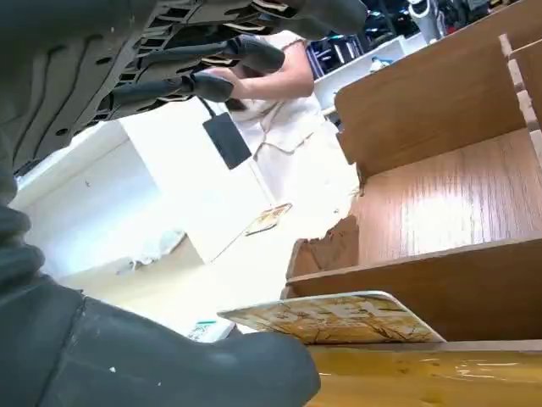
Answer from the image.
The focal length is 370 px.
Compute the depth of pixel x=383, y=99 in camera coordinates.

Its depth is about 21.8cm.

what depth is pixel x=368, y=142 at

Maybe 23.3cm.

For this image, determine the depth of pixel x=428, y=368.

Somewhere near 9.8cm.

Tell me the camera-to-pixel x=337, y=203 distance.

Estimated at 48.6cm.

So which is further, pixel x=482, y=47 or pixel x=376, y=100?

Pixel x=376, y=100, by depth.

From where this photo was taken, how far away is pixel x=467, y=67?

19.4cm from the camera.

